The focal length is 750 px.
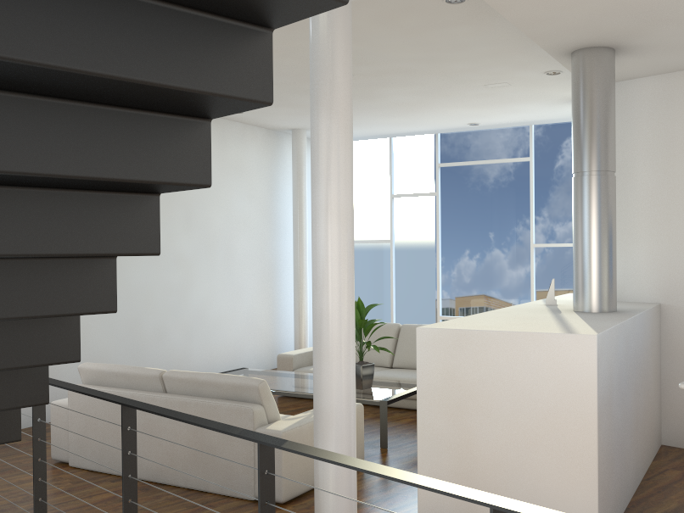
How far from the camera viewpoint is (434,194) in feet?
25.9

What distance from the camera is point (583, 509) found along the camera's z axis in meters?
2.83

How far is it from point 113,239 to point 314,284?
2.72ft

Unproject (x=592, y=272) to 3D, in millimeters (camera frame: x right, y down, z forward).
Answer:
(1281, 82, 3793)

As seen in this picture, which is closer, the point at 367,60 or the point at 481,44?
the point at 481,44

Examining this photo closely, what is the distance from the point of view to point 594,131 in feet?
12.4

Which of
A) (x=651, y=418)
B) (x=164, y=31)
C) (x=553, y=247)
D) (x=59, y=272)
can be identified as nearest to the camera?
(x=164, y=31)

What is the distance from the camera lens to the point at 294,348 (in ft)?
26.0

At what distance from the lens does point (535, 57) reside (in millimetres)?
4780

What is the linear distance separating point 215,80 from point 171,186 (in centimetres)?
36

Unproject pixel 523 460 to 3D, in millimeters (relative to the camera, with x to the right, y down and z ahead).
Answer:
(717, 806, 2946)

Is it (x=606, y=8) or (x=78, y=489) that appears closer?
(x=606, y=8)

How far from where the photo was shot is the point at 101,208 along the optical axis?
192 cm

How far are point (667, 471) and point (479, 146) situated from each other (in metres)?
4.43

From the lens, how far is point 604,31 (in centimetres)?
352

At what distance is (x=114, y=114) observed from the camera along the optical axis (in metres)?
1.69

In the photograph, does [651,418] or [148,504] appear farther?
[651,418]

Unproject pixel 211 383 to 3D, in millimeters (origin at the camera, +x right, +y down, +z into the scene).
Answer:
(-640, 627, 3732)

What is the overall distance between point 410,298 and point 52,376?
3.91m

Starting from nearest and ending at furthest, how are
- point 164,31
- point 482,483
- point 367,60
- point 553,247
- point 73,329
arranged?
point 164,31 < point 73,329 < point 482,483 < point 367,60 < point 553,247

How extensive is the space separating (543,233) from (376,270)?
74.9 inches

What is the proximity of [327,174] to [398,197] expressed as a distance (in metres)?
5.60

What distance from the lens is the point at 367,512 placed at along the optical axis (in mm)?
3353
